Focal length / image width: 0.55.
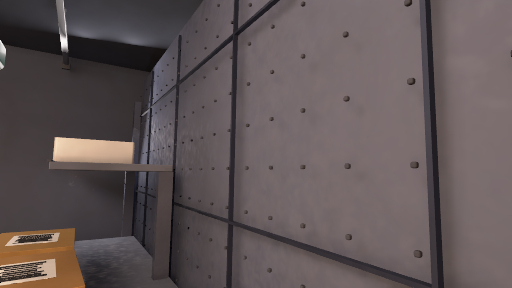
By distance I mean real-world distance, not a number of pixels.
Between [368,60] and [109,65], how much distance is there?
3194mm

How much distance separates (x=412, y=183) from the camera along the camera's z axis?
21.99 inches

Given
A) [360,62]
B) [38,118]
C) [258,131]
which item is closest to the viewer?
[360,62]

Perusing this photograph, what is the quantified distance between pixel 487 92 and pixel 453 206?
19.5cm

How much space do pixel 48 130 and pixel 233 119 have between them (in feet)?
8.472

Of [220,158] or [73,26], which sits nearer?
[220,158]

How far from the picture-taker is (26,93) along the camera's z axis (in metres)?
2.771

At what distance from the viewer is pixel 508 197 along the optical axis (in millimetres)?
433

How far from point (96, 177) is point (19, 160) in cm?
66.0

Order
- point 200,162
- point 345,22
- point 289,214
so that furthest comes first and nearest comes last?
point 200,162, point 289,214, point 345,22

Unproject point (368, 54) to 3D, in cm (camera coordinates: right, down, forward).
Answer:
(25.9, -20.6, 66.7)

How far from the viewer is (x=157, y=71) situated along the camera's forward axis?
2.613 meters

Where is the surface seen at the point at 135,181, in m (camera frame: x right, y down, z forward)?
(-1.204, 0.375, 2.891)

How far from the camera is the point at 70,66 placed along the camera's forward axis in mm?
2888

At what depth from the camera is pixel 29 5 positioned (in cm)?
206.1

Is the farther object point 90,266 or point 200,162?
point 90,266

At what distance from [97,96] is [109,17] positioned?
1.149m

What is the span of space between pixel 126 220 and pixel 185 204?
133.3cm

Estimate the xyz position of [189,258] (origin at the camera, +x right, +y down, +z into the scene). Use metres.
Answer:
(-0.362, 0.623, 1.575)

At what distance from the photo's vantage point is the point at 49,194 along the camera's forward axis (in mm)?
2802

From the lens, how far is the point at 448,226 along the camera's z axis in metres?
0.500

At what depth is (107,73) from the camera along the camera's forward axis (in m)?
3.154

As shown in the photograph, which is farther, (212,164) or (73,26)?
(73,26)
